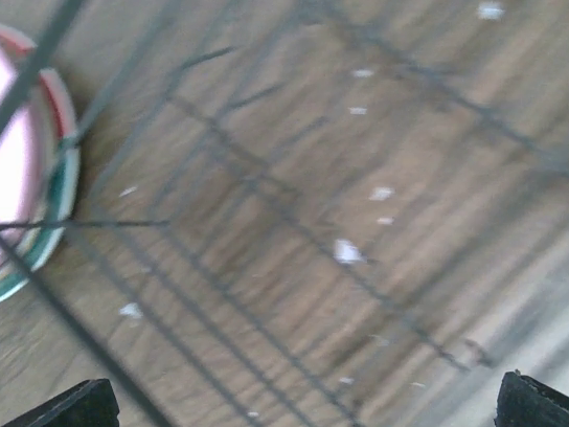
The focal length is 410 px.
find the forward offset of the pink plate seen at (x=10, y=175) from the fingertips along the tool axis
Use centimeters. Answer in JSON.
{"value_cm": 21.7}
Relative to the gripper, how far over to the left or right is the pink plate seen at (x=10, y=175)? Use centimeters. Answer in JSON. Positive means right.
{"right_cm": -21.3}
